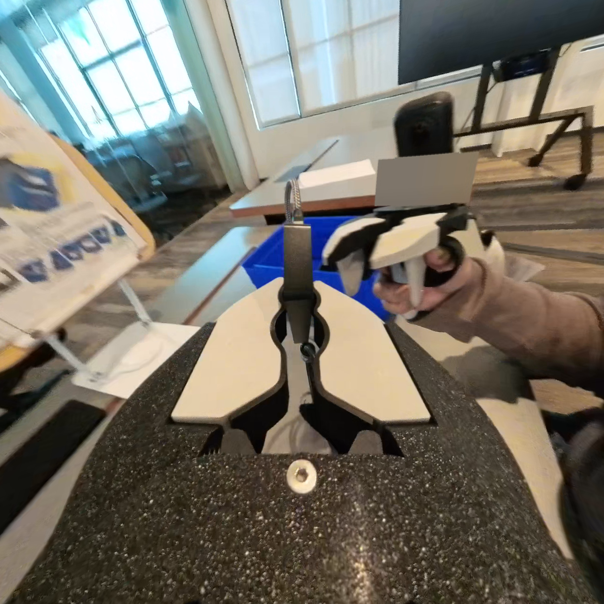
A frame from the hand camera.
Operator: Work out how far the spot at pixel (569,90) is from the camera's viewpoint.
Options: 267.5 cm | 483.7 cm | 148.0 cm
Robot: 267.5 cm
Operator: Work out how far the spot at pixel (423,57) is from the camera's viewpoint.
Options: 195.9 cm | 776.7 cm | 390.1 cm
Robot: 195.9 cm
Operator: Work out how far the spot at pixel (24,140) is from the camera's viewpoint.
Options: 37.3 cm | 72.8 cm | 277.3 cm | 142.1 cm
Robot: 37.3 cm
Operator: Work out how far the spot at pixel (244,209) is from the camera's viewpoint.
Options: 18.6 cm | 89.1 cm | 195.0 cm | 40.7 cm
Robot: 89.1 cm
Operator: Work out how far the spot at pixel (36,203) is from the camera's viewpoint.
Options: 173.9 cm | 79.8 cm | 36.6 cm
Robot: 36.6 cm
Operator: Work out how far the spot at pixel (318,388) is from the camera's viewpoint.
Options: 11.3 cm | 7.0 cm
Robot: 7.0 cm
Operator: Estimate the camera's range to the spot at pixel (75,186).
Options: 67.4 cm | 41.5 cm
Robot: 41.5 cm
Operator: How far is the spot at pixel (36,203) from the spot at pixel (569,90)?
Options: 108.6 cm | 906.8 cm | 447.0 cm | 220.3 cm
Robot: 447.0 cm
